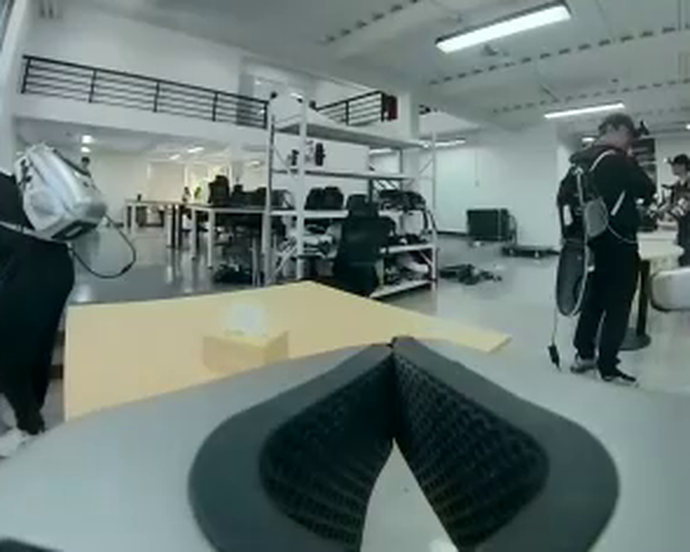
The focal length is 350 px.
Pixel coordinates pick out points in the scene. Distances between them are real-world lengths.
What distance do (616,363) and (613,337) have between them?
7.31 inches

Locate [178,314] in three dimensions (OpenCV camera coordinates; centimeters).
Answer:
(-53.9, 14.2, 115.0)

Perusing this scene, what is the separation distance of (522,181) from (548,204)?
24.04 inches

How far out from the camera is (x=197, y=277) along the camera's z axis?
11.469 ft

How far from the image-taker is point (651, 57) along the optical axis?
259.8 centimetres

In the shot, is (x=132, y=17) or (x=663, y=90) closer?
(x=132, y=17)

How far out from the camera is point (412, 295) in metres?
3.985

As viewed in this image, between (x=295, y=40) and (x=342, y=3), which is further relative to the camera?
(x=295, y=40)

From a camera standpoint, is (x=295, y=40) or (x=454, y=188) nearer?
(x=295, y=40)

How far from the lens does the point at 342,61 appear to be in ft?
10.927

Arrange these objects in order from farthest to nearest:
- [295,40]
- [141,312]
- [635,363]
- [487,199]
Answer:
[487,199] > [295,40] > [635,363] > [141,312]

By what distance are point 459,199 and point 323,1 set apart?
4.452 m

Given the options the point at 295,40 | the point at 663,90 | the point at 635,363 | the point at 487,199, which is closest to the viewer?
the point at 635,363

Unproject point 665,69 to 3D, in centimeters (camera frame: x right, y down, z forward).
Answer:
(405.0, -234.6, 284.3)

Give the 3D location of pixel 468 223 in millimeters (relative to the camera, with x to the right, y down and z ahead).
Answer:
(2250, -896, 6139)

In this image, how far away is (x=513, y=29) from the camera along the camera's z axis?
1956 mm

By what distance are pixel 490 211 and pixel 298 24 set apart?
4.520 meters

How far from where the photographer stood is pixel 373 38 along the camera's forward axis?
2.685m

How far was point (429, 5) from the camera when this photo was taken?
7.122ft

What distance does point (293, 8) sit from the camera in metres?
2.426

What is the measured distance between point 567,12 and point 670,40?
1.955 metres

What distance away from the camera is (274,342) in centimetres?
79.8

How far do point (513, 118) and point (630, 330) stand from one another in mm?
3888
